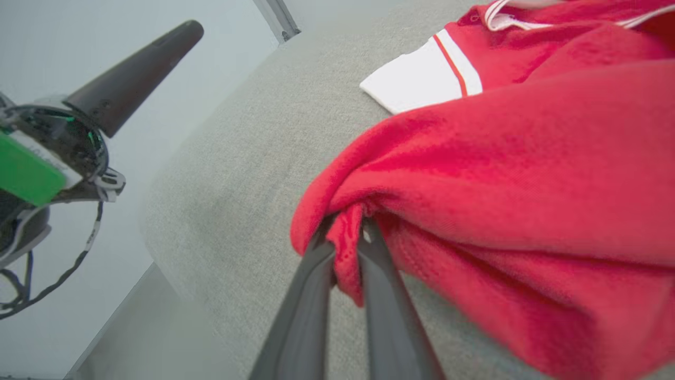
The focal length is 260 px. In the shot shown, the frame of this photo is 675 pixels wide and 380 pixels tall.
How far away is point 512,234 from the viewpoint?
0.271 ft

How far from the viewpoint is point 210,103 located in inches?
31.17

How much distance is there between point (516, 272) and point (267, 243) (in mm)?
168

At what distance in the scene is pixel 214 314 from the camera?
0.209m

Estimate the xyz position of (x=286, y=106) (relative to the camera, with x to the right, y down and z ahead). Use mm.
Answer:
(-61, -101, 315)

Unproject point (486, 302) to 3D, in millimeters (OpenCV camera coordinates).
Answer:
(57, 43, 97)

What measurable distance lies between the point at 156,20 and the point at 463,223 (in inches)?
34.56

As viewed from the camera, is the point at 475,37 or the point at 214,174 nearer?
the point at 475,37

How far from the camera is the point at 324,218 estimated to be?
0.100m

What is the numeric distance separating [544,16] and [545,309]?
0.643 ft

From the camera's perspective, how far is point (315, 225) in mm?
97

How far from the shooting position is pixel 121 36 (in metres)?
0.604

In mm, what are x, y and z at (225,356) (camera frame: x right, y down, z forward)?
(-82, 123, 189)

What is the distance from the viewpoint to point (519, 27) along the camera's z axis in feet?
0.584

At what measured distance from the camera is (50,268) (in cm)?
54.8

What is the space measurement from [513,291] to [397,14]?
0.374m

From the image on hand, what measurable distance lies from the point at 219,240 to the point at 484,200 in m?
0.226

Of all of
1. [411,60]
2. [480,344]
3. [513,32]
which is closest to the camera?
[480,344]

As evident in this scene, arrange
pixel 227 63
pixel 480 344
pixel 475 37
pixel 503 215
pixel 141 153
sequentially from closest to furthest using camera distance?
pixel 503 215
pixel 480 344
pixel 475 37
pixel 141 153
pixel 227 63

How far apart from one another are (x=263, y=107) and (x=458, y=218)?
315 mm

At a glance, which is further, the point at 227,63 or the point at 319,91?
the point at 227,63

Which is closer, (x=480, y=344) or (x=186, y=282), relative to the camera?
(x=480, y=344)

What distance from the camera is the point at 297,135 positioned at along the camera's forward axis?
0.265 metres
